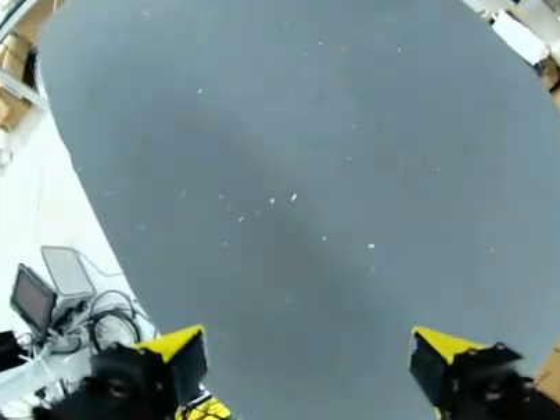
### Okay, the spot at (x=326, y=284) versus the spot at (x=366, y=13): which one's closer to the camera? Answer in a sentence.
The spot at (x=326, y=284) is closer to the camera.

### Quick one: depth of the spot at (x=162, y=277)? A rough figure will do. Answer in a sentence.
It's about 12 inches away.

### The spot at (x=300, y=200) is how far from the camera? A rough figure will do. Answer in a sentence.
The depth is 12 inches.

